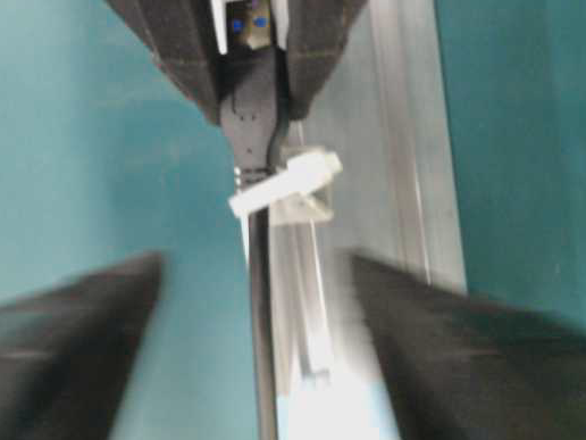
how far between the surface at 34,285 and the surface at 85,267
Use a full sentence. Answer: From the surface at 34,285 to the surface at 85,267 it is 0.017 m.
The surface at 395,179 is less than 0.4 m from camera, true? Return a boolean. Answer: True
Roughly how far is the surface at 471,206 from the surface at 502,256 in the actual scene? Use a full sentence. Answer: distance from the surface at 471,206 to the surface at 502,256 is roughly 0.019 m
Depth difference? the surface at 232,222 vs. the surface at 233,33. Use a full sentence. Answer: Measured from the camera, the surface at 232,222 sits behind the surface at 233,33 by 0.072 m.
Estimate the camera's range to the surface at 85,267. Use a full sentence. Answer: The distance between the lens and the surface at 85,267 is 0.224 m.
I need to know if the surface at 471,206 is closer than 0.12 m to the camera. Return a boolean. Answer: False
